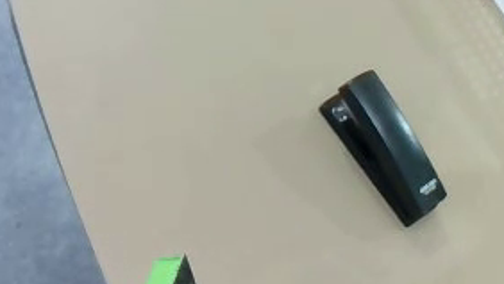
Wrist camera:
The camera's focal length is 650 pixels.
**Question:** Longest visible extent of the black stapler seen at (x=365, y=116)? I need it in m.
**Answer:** It measures roughly 0.111 m.

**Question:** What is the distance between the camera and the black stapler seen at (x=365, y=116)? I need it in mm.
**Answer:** 470 mm.

